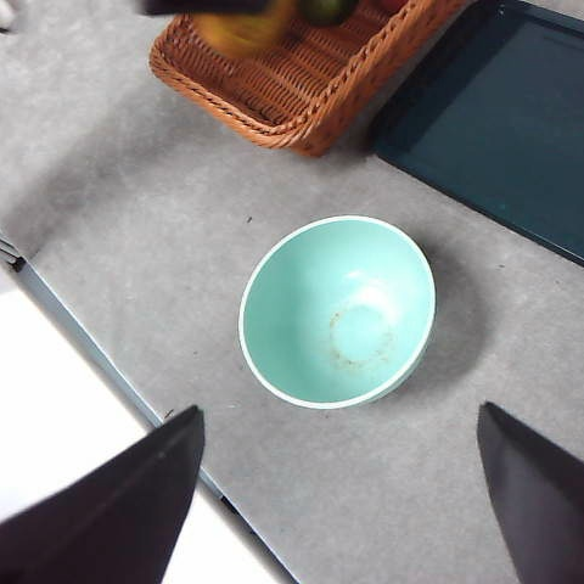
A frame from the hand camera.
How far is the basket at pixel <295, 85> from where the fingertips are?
The Euclidean distance from the gripper fingertips to the basket at pixel <295, 85> is 39.1 cm.
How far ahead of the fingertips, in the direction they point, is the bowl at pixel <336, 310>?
Measured along the approach axis, the fingertips are short of the bowl at pixel <336, 310> by 24.2 cm.
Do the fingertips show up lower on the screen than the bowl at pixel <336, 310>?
Yes.
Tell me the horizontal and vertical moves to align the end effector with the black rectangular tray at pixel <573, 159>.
The lateral and vertical move bringing the gripper in line with the black rectangular tray at pixel <573, 159> is 15.3 cm to the right and 2.1 cm up.
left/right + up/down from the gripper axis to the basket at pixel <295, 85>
The sideways and vertical offset from the gripper's axis to the basket at pixel <295, 85> is 3.7 cm to the left and 6.6 cm up.
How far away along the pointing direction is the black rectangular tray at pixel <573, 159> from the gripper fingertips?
The approach depth from the fingertips to the black rectangular tray at pixel <573, 159> is about 26.4 cm.
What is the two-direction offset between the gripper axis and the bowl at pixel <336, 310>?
Aligning the claw with the bowl at pixel <336, 310> in the gripper frame takes 0.3 cm to the left and 7.7 cm down.
